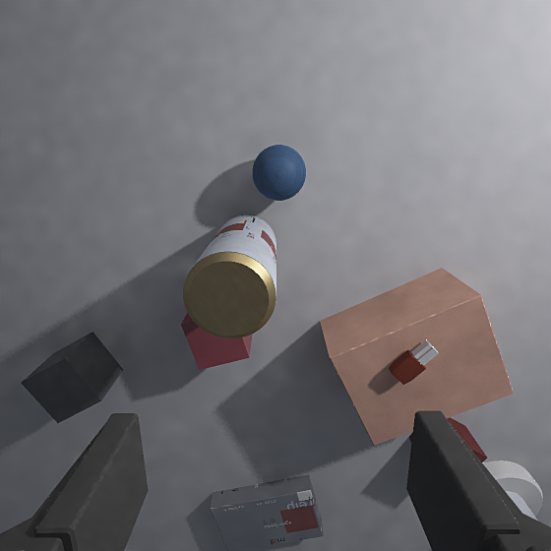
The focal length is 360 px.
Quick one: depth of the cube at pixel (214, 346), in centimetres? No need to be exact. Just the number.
31
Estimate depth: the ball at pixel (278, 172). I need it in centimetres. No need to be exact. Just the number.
27
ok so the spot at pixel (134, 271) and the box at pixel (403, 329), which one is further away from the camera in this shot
spot at pixel (134, 271)
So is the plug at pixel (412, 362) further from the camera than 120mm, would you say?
yes
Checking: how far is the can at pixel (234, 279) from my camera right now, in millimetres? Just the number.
200
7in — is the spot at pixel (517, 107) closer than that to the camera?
no
